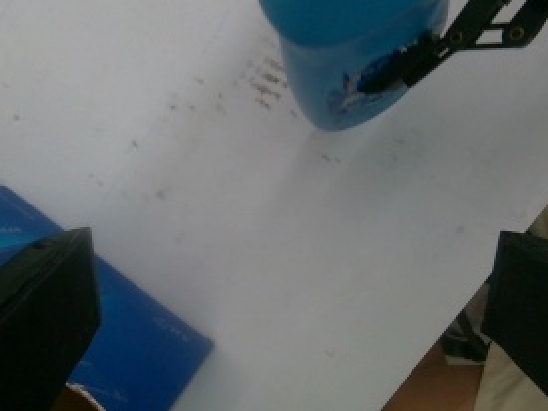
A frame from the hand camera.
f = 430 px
From the viewpoint of this photo, the point at (204,228) is 38 cm away.
From the viewpoint of this photo, the point at (437,226) is 36 cm away.
From the viewpoint of this photo, the point at (124,146) is 38 cm away.
From the viewpoint of this photo, the point at (230,70) is 37 cm away.
From the viewpoint of this photo, the point at (86,132) is 38 cm away.
From the viewpoint of this photo, the point at (547,346) is 8 cm away.
In this image, the depth of the point at (419,392) is roughly 54 cm.
Measured point to point, the point at (86,132) and the point at (437,226) are 31 cm apart.
